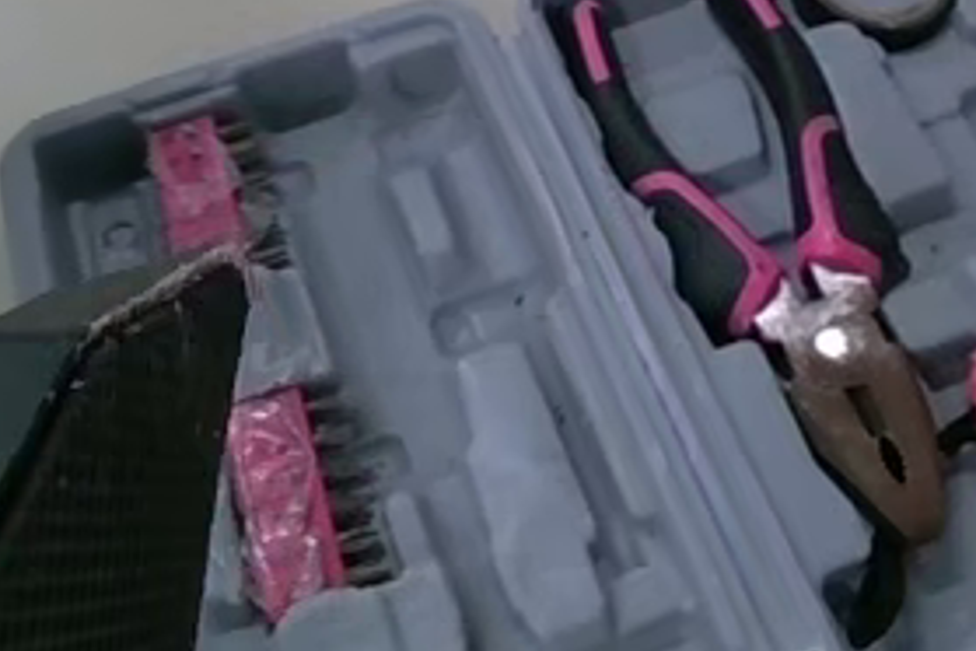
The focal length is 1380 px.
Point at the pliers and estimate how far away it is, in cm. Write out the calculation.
Location: (848, 376)
Endpoints: (709, 327), (893, 234)
Size in the image = √((893 − 709)² + (327 − 234)²) = 206 px
Real size ≈ 4.6 cm
Depth = focal length × real size ÷ size in the image = 1380 × 4.6 ÷ 206 = 30.8 cm
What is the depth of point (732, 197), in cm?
32.8
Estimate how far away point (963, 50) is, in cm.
34.6
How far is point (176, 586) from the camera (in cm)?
8.4
